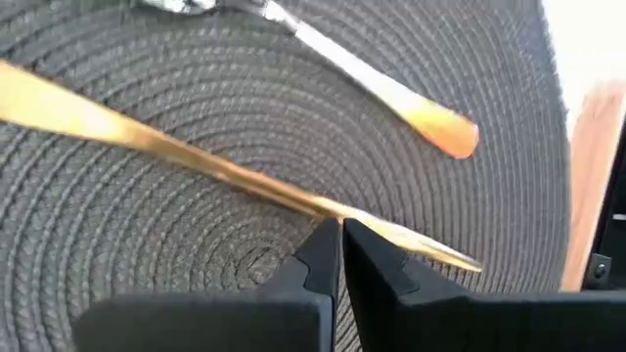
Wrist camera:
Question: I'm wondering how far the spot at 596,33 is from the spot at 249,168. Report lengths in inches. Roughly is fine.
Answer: Approximately 9 in.

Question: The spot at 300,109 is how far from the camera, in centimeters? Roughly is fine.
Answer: Approximately 11 cm.

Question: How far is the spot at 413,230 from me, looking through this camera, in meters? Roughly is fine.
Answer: Approximately 0.14 m.

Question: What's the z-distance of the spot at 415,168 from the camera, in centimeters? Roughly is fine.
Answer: Approximately 13 cm.

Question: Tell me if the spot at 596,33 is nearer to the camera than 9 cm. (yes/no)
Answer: No.

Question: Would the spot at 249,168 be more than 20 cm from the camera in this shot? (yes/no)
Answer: No.

